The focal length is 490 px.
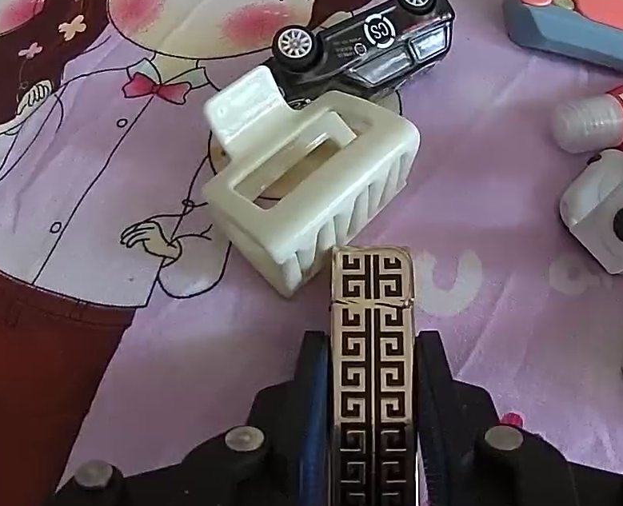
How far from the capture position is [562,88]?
0.523ft

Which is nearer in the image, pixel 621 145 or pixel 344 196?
pixel 344 196

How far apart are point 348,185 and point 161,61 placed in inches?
4.02

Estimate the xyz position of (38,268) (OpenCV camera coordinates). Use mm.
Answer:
(-85, 6, 137)

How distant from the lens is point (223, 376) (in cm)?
12.4

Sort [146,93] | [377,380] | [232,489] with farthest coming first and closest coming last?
[146,93] → [377,380] → [232,489]

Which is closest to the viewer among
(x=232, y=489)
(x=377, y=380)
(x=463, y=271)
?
(x=232, y=489)

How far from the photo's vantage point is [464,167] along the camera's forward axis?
0.148 metres

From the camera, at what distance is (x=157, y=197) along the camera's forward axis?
147 mm

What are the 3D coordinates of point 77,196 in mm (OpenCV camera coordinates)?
(-77, -17, 147)

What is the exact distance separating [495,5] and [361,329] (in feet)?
0.493

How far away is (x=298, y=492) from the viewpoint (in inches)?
2.96

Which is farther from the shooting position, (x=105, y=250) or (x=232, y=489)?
(x=105, y=250)

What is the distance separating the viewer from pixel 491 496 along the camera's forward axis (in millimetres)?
70

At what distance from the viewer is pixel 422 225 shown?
0.463ft

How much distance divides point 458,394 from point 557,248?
0.068m

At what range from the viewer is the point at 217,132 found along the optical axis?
125 millimetres

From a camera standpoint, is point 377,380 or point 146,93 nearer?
point 377,380

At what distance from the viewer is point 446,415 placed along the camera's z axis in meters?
0.088

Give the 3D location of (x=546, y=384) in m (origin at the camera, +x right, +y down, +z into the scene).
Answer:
(0.063, 0.037, 0.120)

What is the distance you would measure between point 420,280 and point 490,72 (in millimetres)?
86

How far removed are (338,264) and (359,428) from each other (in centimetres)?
4.0
